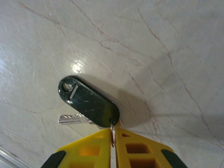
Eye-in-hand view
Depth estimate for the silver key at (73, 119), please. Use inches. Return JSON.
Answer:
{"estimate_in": 4.3}
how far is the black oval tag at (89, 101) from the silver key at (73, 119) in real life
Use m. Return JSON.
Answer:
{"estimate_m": 0.028}
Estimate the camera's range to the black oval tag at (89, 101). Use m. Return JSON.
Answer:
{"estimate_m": 0.094}
